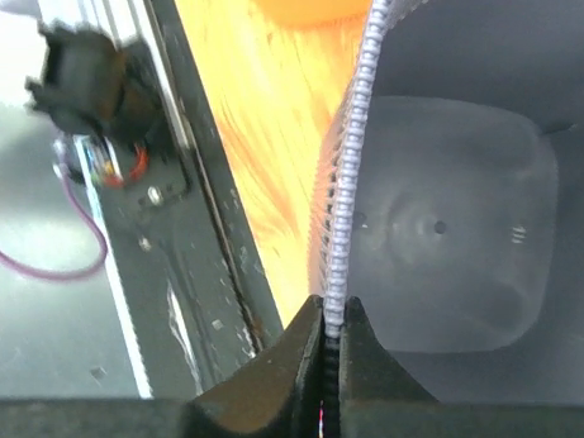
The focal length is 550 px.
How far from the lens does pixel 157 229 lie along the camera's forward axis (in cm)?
58.7

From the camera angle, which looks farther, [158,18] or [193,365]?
[158,18]

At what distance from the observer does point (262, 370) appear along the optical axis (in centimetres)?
9.2

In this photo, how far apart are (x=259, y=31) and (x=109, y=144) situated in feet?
0.667

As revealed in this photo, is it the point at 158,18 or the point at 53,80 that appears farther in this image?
the point at 158,18

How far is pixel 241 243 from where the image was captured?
55.6cm

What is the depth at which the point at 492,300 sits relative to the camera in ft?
1.061

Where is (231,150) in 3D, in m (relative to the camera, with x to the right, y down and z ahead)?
(-0.061, -0.071, 0.578)

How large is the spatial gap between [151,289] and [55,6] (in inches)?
14.88

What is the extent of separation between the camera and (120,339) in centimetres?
57.8

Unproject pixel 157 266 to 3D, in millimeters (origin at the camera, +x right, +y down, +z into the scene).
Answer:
(-136, 49, 579)

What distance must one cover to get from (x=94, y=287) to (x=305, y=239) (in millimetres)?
239

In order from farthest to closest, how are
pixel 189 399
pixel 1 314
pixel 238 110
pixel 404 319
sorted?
pixel 1 314 > pixel 238 110 > pixel 189 399 > pixel 404 319

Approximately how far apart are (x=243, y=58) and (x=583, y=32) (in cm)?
42.5

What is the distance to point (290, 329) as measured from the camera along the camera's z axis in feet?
0.376

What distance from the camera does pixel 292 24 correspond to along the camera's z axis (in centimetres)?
56.8

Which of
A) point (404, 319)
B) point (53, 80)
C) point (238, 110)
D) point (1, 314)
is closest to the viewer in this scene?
point (404, 319)

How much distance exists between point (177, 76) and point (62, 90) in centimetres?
16.2

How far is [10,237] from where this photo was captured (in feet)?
2.146

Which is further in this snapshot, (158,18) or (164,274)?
(158,18)

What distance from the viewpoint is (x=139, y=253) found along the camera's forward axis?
0.589 metres

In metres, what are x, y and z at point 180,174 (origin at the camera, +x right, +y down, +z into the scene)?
(-0.114, -0.047, 0.590)

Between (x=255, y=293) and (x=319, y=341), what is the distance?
0.438m
